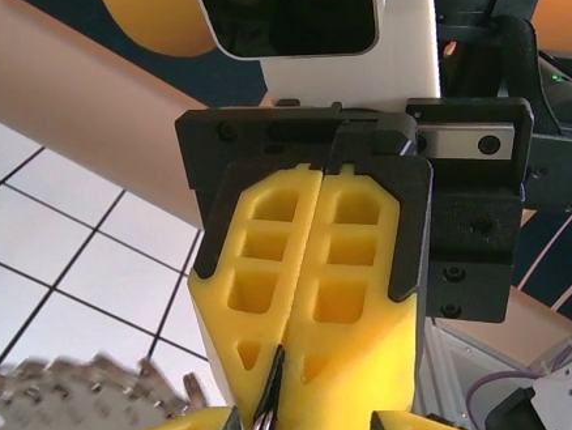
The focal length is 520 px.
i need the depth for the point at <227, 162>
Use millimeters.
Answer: 160 millimeters
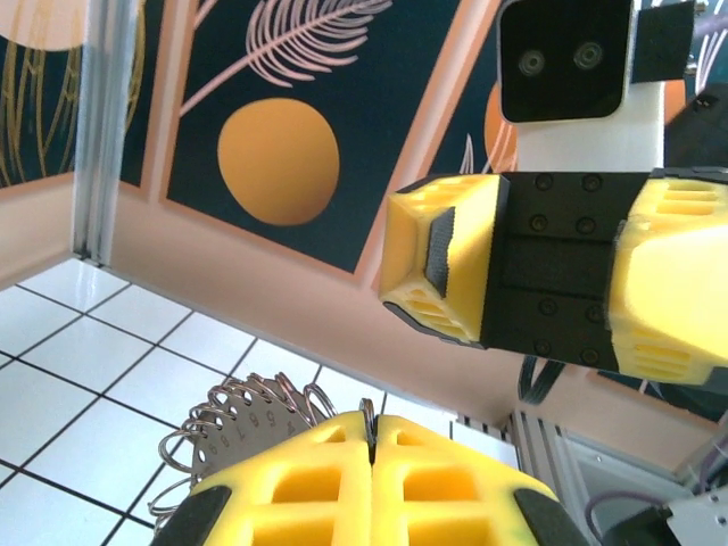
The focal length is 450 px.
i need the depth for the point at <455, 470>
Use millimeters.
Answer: 71 millimeters
